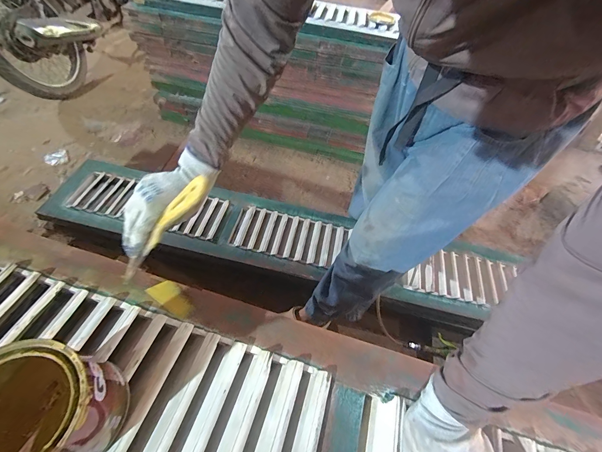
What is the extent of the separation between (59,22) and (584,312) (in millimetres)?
2107

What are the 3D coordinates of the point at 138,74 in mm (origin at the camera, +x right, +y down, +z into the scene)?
(-1027, -958, 1804)

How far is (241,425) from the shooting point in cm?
34.0

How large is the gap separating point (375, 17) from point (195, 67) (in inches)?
29.23

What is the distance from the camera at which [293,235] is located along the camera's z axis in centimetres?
96.3

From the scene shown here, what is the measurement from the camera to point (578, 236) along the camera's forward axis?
0.194m

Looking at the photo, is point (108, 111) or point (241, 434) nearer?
point (241, 434)

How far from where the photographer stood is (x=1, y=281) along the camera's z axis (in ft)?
1.358

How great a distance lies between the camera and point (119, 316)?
0.412 metres

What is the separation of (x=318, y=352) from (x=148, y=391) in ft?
0.727

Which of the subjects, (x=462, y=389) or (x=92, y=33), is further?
(x=92, y=33)

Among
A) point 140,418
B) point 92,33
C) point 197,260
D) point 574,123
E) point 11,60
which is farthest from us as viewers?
point 92,33

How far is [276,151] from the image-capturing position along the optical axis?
4.776ft

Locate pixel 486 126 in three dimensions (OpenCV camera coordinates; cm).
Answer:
(26.4, -14.1, 40.6)

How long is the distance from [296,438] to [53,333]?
343 mm

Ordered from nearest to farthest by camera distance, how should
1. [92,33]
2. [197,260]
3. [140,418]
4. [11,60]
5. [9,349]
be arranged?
[9,349], [140,418], [197,260], [11,60], [92,33]

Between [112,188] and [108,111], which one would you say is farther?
[108,111]

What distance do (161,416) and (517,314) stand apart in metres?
0.403

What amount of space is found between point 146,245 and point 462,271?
934mm

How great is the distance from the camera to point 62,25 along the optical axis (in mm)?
1399

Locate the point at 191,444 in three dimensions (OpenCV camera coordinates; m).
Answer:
(-0.127, 0.252, 0.330)

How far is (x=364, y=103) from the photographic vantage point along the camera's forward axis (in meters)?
1.224

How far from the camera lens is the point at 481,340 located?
0.282 metres
